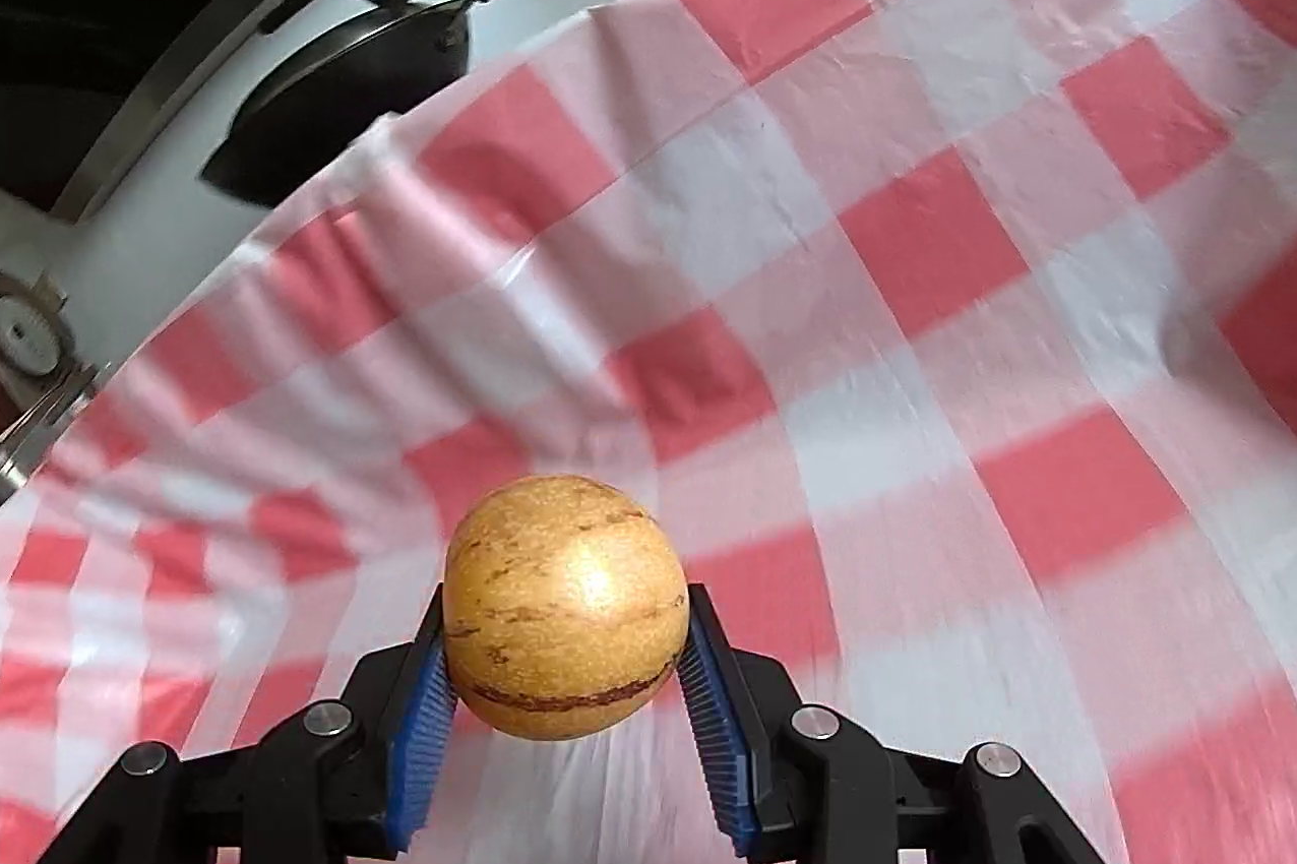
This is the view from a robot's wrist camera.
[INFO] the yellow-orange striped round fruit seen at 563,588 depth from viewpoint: 3.7in
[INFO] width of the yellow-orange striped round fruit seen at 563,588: 1.6in
